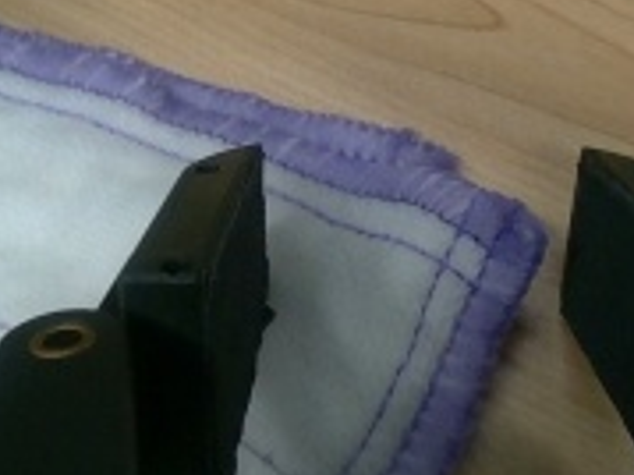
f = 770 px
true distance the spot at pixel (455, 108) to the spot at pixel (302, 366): 52mm
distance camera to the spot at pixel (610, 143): 118mm
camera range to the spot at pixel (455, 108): 124mm
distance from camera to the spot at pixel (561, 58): 125mm
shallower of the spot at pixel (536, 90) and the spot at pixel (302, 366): the spot at pixel (302, 366)
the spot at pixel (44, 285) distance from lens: 100mm
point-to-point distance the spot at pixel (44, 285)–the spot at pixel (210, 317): 39mm
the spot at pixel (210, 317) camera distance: 70mm
